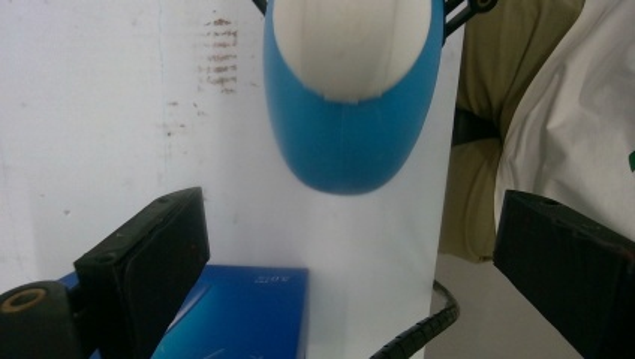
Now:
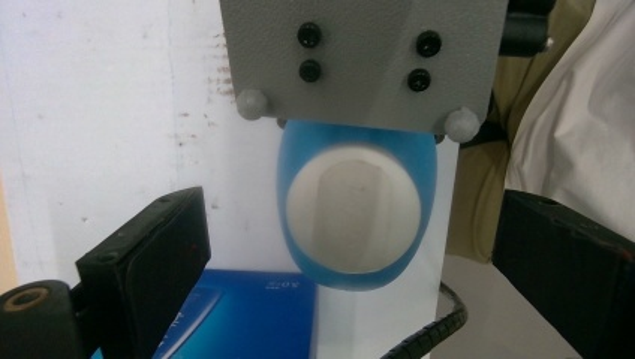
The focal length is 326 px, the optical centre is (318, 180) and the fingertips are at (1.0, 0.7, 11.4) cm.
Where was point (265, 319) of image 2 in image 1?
[253, 312]
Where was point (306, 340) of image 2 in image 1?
[295, 334]
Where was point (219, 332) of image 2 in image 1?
[203, 325]
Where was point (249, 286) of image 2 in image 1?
[237, 280]
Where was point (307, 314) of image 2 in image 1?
[297, 308]
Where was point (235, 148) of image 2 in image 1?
[225, 138]
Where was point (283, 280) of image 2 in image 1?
[273, 274]
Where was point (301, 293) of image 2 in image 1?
[291, 287]
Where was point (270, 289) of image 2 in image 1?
[259, 283]
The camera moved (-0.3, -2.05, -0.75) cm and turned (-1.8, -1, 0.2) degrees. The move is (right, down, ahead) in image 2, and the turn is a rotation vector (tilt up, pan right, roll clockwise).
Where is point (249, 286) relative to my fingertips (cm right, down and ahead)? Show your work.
Same point in image 1: (237, 280)
Lens distortion: small
Corrected for the turn = (237, 280) rotated by (1.8, 1, -0.2) degrees = (244, 269)
Parallax in y = 269 - 286 = -17 px
Pixels from centre = 269 - 180 = 89 px
Depth = (focal length * move down - pixels from centre * move ahead) / parallax = (326 * (-2.05) - 89 * (-0.75)) / (-17) = (-668.3 - (-66.75)) / (-17) = -601.55 / (-17) = 35.4 cm
Right of the camera = (x - centre x) * depth / focal length = (249 - 318) * 35.4 / 326 = -7.5 cm
Down from the camera = (y - centre y) * depth / focal length = (286 - 180) * 35.4 / 326 = 11.5 cm
From the fingertips = (right, down, depth) - fingertips = (-7.5, 11.5, 35.4) - (1.0, 0.7, 11.4) = (-8.5, 10.8, 24.0) cm
Is that point where the fingertips would close? no
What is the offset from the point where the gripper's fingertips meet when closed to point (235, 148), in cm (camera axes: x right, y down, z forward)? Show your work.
Same point in image 1: (225, 138)
Lens distortion: small
Corrected for the turn = (225, 138) rotated by (1.8, 1, -0.2) degrees = (231, 128)
Parallax in y = 128 - 148 = -20 px
Pixels from centre = 128 - 180 = -52 px
Depth = (focal length * move down - pixels from centre * move ahead) / parallax = (326 * (-2.05) - (-52) * (-0.75)) / (-20) = (-668.3 - 39) / (-20) = -707.3 / (-20) = 35.4 cm
Right of the camera = (x - centre x) * depth / focal length = (235 - 318) * 35.4 / 326 = -9.0 cm
Down from the camera = (y - centre y) * depth / focal length = (148 - 180) * 35.4 / 326 = -3.5 cm
From the fingertips = (right, down, depth) - fingertips = (-9.0, -3.5, 35.4) - (1.0, 0.7, 11.4) = (-10.0, -4.2, 24.0) cm
Is that point where the fingertips would close? no
